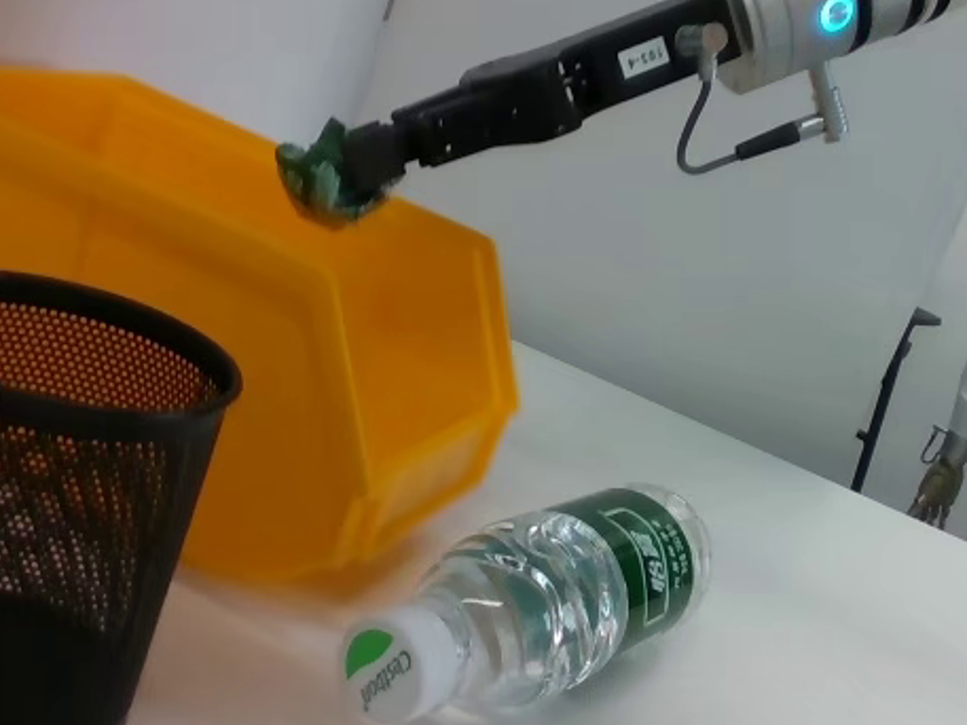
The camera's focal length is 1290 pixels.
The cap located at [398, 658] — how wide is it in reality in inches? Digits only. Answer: 1.3
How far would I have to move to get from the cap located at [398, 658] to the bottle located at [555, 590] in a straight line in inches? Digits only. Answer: 2.5
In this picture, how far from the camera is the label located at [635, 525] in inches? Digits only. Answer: 18.0
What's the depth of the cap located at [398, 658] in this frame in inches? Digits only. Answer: 14.2
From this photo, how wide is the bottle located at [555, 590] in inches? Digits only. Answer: 2.3
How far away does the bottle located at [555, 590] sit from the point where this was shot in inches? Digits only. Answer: 16.0
